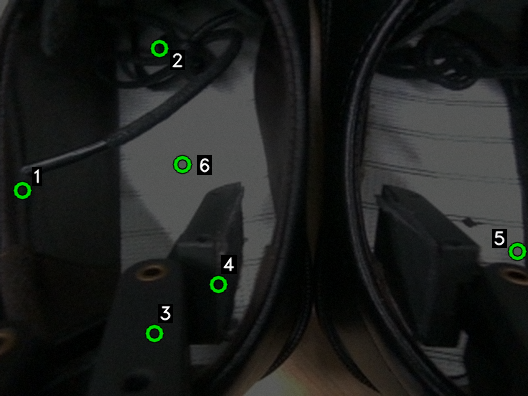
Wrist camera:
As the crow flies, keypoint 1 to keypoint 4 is 7 cm.
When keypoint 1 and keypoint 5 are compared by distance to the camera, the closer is keypoint 1.
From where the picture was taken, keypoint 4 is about 7 cm away.
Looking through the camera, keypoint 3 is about 5 cm away.
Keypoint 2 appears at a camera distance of 17 cm.
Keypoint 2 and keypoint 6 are 5 cm apart.
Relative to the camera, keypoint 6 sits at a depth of 17 cm.
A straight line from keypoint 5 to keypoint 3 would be 15 cm long.
